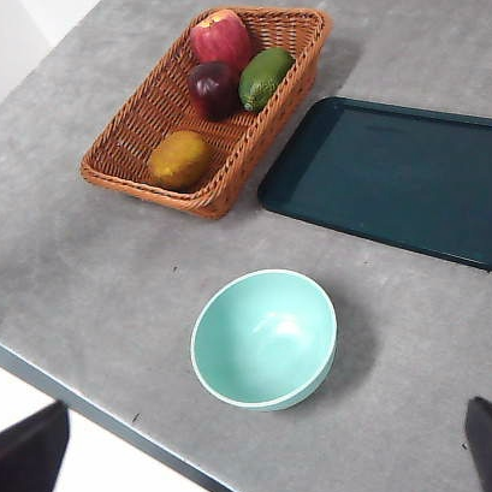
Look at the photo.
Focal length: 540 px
### fingertips—the plate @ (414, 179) distance? Round it.
approx 0.44 metres

### How far is the fingertip position from the mint-teal bowl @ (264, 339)? Round it.
Estimated at 0.35 metres.

